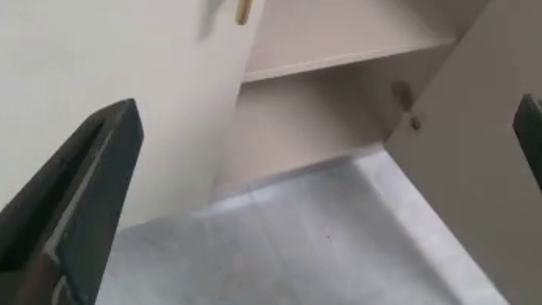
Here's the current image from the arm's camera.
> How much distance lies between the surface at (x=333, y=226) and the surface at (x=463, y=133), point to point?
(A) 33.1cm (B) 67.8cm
A
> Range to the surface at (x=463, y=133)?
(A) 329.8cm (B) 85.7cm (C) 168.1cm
B
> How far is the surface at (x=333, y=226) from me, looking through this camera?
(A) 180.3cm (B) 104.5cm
B
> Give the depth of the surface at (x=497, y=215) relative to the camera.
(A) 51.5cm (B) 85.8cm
B
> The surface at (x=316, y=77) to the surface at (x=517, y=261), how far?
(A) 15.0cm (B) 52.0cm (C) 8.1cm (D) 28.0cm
B
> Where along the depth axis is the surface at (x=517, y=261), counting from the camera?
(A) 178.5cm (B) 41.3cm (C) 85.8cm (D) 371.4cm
C
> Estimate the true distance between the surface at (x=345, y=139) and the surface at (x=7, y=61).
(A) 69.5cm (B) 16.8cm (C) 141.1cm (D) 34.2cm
A
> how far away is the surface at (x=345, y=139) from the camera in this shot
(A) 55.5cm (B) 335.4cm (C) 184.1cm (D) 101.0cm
D
